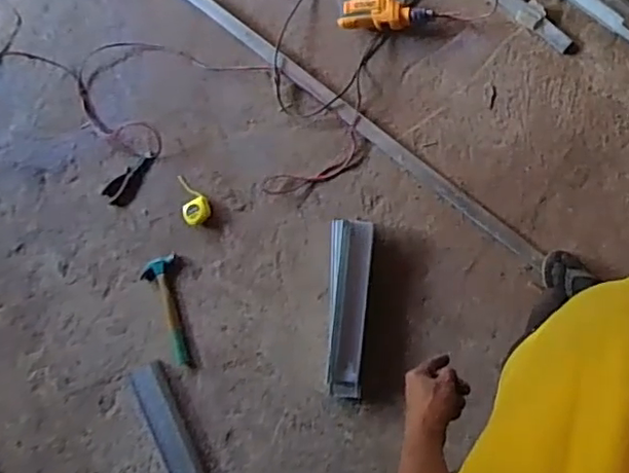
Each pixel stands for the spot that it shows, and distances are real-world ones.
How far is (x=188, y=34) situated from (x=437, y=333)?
990 mm

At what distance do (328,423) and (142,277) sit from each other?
61.1cm

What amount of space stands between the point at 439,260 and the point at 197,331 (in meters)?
0.631

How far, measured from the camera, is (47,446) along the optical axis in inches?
71.31

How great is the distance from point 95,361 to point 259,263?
1.672ft

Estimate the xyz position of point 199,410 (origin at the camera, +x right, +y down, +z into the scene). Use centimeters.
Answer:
(-26.3, 42.0, 167.0)

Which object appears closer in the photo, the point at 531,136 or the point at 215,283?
the point at 531,136

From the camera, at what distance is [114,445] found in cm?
175.6

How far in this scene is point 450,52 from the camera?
4.624 ft

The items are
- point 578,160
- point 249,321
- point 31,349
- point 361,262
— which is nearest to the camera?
point 578,160

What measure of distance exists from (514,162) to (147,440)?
115.1 centimetres

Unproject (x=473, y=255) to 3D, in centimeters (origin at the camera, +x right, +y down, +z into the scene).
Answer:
(38.5, 4.5, 144.0)

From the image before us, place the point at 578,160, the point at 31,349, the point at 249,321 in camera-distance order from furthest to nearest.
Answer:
the point at 31,349 > the point at 249,321 > the point at 578,160

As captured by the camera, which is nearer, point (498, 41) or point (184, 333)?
point (498, 41)

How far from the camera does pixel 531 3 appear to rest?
131.6 centimetres

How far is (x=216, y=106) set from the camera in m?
1.627

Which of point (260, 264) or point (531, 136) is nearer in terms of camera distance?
point (531, 136)

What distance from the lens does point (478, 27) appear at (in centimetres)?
137.5

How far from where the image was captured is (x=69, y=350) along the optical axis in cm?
180.2

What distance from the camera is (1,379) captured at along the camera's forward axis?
6.073ft

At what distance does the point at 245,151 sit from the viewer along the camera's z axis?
161.2 centimetres

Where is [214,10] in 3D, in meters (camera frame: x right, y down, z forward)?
(-0.249, -0.583, 1.588)

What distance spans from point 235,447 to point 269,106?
2.779 ft
